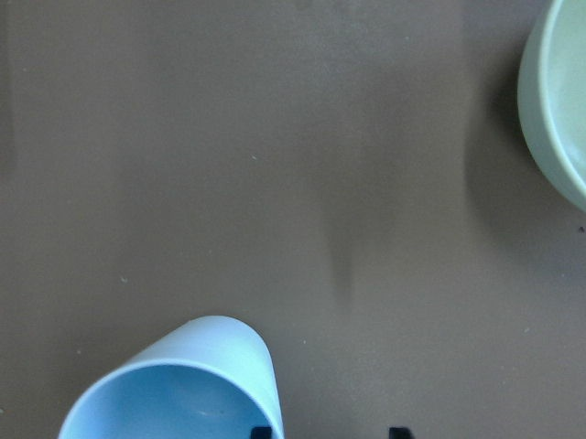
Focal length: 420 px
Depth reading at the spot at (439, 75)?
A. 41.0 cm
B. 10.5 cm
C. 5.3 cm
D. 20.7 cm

D

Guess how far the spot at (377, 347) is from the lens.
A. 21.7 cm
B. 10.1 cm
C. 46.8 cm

A

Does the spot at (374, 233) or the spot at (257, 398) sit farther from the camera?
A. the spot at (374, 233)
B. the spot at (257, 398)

A

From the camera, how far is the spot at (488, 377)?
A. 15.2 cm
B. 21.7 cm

B

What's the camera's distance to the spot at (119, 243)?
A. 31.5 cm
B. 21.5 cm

B

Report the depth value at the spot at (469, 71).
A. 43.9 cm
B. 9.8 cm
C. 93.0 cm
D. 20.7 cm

D

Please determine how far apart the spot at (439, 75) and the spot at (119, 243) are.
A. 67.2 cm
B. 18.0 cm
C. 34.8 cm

B

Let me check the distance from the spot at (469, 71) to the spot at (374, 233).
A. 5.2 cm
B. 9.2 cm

B

